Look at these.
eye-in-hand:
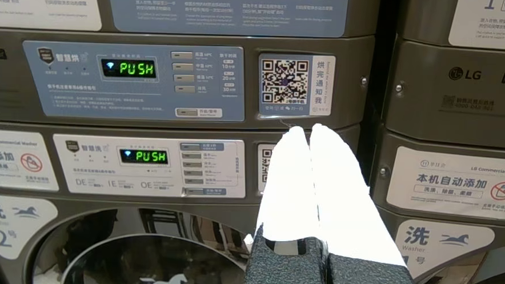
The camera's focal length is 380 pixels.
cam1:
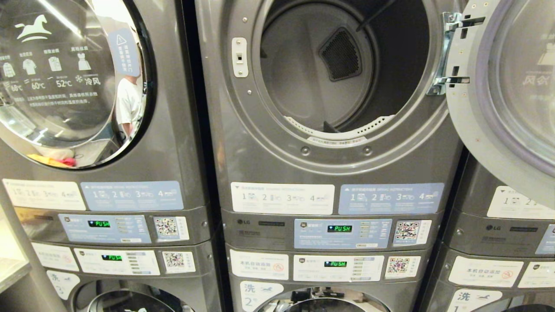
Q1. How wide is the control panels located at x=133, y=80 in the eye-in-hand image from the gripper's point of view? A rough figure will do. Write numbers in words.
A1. Ten centimetres.

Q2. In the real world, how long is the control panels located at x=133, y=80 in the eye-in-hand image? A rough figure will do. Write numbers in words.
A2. Twenty-eight centimetres.

